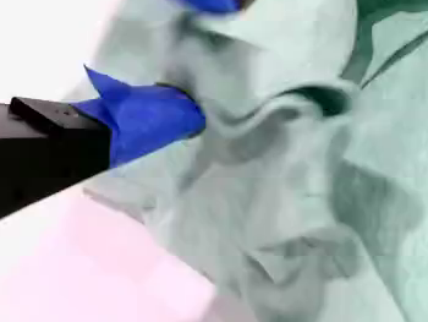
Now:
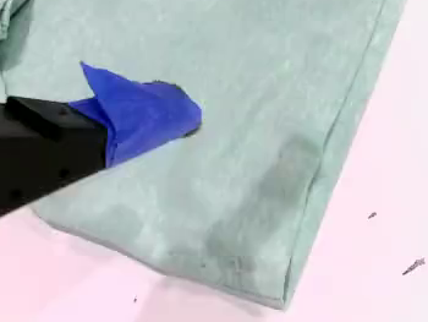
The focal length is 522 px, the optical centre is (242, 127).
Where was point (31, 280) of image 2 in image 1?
out of view
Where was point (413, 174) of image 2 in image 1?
out of view
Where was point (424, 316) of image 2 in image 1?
out of view
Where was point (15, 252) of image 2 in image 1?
out of view
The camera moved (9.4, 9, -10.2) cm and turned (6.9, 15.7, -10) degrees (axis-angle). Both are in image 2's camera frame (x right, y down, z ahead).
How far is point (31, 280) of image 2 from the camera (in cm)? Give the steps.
Match in image 1: out of view, so can't triangulate
Estimated depth ≈ 17.6 cm
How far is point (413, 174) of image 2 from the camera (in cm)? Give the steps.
Match in image 1: out of view, so can't triangulate
Estimated depth ≈ 14.6 cm
